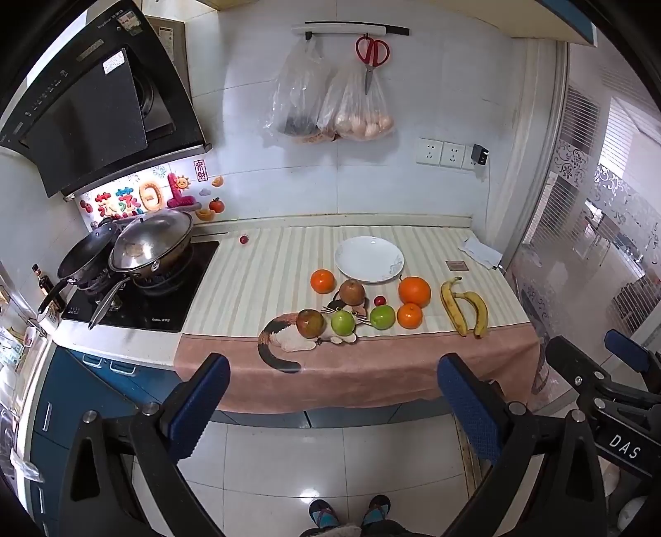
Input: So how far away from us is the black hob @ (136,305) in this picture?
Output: It's about 0.633 m away.
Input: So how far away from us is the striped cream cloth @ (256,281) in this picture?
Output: It's about 0.717 m away.
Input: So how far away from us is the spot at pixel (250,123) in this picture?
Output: It's about 0.642 m away.
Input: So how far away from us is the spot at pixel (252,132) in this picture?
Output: It's about 0.665 m away.
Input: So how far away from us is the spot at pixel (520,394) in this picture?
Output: It's about 0.620 m away.
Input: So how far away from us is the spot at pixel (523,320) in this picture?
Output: It's about 0.592 m away.
